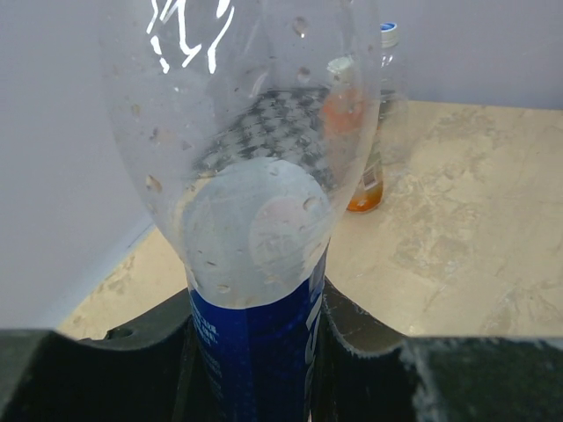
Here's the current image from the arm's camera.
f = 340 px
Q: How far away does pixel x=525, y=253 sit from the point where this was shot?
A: Roughly 40.7 cm.
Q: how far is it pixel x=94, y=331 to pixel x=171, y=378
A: Roughly 51.1 cm.
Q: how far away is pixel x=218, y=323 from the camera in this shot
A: Roughly 7.6 cm.
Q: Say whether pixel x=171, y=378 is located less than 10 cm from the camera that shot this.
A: Yes.
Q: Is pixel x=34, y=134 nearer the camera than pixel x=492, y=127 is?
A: Yes.
